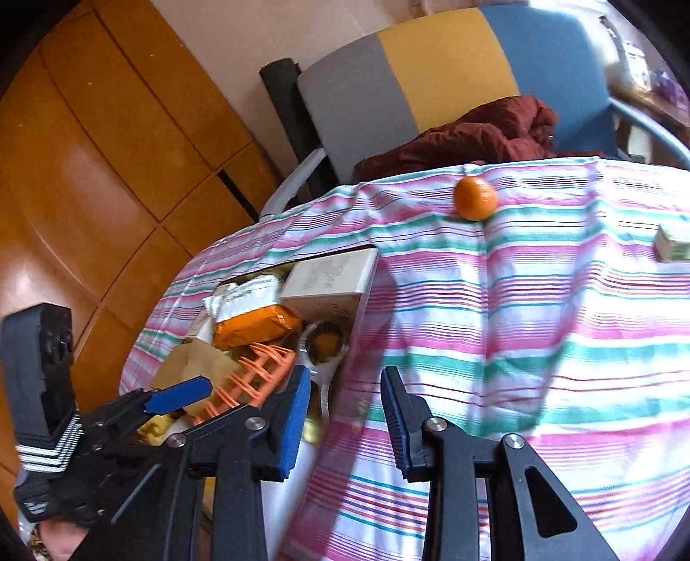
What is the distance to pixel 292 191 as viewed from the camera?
764 millimetres

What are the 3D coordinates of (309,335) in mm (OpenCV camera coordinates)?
(-30, 28, 229)

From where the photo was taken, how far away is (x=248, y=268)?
0.46m

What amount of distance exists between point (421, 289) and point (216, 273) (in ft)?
1.55

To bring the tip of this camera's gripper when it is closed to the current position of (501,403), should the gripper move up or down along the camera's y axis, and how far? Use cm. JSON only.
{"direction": "down", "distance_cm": 3.1}

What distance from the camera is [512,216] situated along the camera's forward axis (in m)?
0.23

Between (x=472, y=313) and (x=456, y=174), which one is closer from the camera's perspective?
(x=472, y=313)

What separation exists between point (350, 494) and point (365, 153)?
3.230 ft

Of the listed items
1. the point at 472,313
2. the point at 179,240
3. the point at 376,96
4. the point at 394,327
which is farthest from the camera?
the point at 179,240

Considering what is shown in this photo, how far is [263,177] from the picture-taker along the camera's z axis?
125.8cm

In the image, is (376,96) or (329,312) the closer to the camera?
(329,312)

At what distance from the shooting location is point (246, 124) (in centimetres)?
114.0

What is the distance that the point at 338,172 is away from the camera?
0.96 m

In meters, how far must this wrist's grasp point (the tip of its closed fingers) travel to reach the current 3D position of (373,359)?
0.07

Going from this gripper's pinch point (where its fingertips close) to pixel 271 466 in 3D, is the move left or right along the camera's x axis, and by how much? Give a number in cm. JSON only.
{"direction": "left", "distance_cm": 2.3}

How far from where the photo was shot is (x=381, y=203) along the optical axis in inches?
14.19

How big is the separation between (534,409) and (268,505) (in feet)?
0.57

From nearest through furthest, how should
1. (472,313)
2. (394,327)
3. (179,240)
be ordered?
(472,313), (394,327), (179,240)

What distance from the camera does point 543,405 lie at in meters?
0.12

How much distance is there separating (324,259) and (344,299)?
5.9 centimetres

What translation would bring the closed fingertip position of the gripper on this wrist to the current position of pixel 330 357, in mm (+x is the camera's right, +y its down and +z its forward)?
(-12, 9, 87)

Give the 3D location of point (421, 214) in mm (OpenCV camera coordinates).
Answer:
(94, -107, 300)

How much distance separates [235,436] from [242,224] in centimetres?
124.1

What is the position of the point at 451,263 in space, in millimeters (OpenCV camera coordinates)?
(102, -37, 238)

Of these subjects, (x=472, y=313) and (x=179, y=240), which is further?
(x=179, y=240)

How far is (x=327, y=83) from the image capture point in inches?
28.10

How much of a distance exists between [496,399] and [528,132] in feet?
1.91
